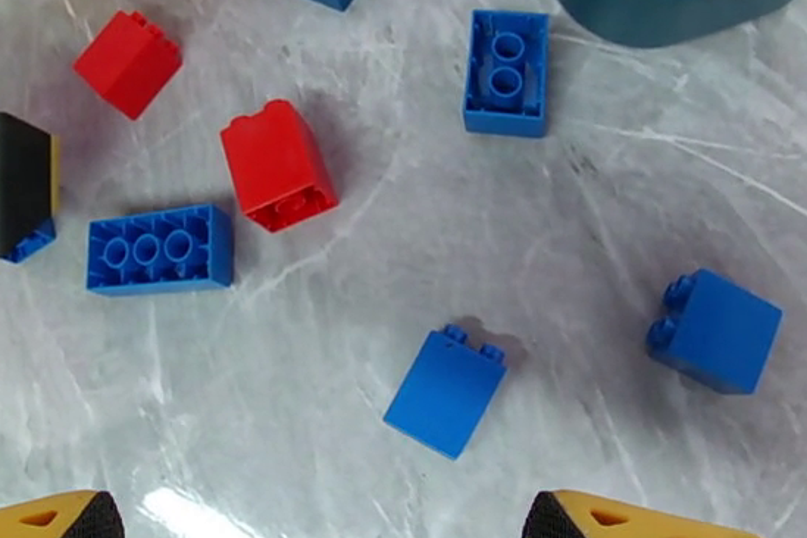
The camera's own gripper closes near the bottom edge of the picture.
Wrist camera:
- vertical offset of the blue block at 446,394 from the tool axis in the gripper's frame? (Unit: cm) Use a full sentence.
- The TCP, moving up or down in the gripper's frame to center on the blue block at 446,394, needs to go 6.8cm down.
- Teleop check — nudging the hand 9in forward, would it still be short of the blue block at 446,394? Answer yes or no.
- no
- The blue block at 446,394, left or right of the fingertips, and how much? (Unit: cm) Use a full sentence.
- The lateral offset of the blue block at 446,394 from the gripper fingertips is 4.4cm right.
